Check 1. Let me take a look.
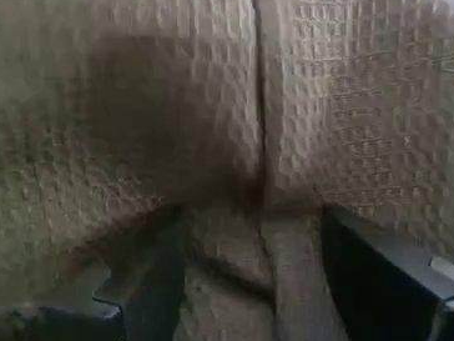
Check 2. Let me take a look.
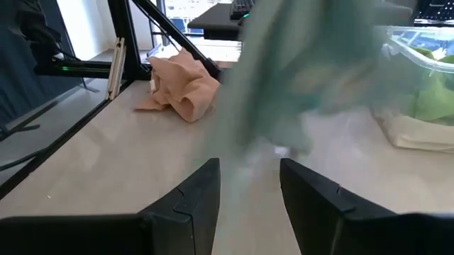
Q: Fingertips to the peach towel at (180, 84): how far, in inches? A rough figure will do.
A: Roughly 15 in.
